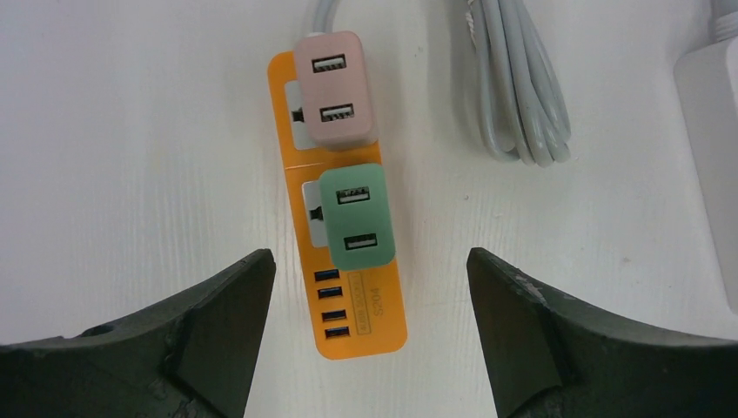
Input: What distance separates the orange plastic power strip @ (370, 300) from the camera (m)?
Output: The camera sees the orange plastic power strip @ (370, 300) at a depth of 0.193 m.
Input: How far should the hand move laterally to line up with the mint-green USB plug @ (354, 202) (m)?
Output: In the left-right direction, the mint-green USB plug @ (354, 202) is displaced from the claw by 0.006 m to the left.
Input: From where this photo was taken, how far away is the mint-green USB plug @ (354, 202) (m)?
Output: The range from the camera to the mint-green USB plug @ (354, 202) is 0.142 m.
